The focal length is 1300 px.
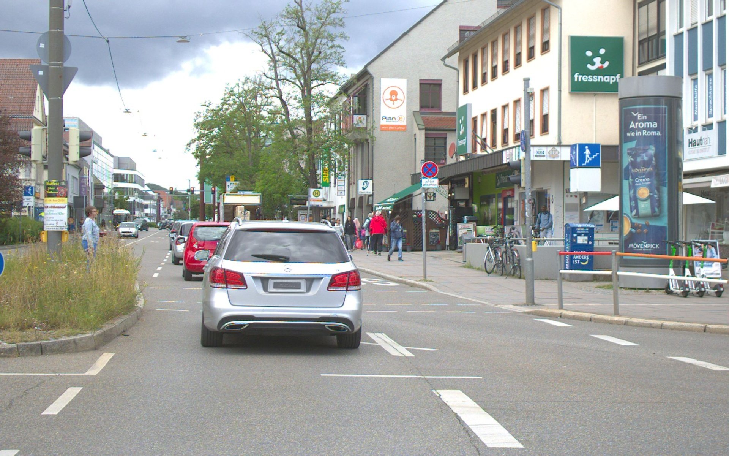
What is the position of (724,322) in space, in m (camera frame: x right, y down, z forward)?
(5.28, 1.43, 18.98)

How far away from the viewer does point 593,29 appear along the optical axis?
46.2 m

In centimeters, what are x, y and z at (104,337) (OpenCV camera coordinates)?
(-280, 123, 1413)

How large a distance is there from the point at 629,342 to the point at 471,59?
48925mm

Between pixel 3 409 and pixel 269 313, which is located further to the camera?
pixel 269 313

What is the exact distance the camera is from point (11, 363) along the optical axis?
12.6m

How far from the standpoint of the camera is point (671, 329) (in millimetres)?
18655

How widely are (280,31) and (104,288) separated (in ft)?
192

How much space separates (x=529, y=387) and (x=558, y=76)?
1486 inches

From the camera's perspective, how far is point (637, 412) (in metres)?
9.98

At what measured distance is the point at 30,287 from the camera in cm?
1678

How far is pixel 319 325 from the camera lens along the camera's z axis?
13.7m

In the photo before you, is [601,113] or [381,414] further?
[601,113]

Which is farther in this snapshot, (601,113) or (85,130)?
(601,113)

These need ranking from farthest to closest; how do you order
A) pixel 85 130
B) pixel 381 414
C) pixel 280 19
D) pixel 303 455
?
pixel 280 19 → pixel 85 130 → pixel 381 414 → pixel 303 455

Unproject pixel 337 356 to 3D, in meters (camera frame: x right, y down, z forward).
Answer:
(-0.26, 1.40, 13.74)

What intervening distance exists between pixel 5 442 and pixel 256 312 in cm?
546

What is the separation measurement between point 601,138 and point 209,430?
127ft

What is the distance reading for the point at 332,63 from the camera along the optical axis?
7640cm

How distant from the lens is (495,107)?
58.8 meters

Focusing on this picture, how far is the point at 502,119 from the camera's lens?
57.3 m

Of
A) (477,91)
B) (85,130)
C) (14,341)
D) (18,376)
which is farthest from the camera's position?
(477,91)

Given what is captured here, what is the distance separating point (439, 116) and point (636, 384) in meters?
63.4
